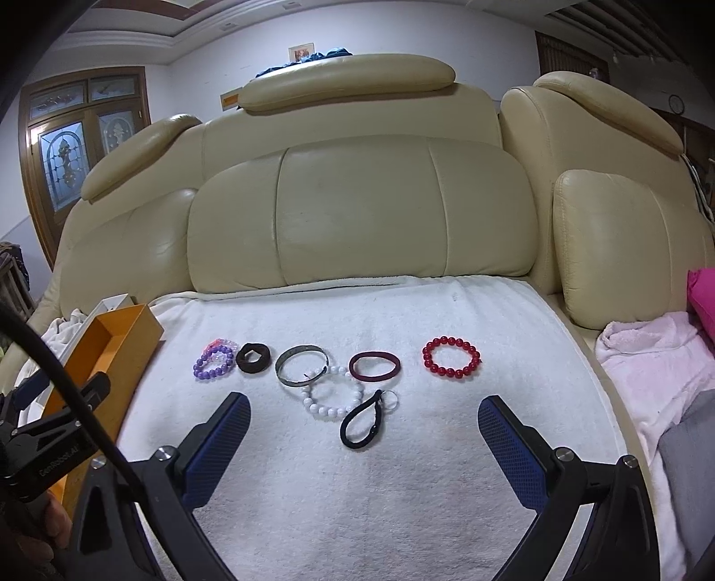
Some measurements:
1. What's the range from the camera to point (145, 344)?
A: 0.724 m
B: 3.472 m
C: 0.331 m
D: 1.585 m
C
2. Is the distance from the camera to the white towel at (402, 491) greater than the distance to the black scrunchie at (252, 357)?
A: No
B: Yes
A
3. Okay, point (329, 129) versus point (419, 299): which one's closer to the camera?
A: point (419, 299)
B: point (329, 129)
A
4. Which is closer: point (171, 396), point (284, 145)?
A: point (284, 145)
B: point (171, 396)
B
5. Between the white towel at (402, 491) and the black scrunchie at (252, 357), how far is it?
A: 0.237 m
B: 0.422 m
A
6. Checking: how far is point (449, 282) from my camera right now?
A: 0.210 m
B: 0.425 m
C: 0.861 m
B
